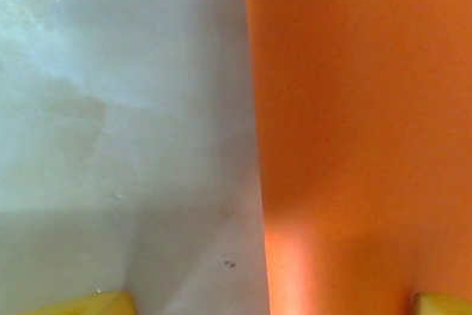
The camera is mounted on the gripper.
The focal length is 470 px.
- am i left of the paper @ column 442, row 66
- Yes.
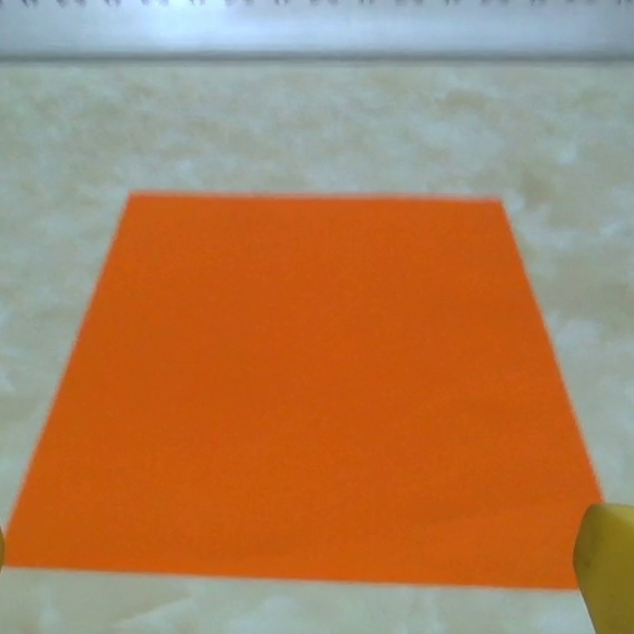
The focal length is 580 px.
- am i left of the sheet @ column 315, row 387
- Yes.
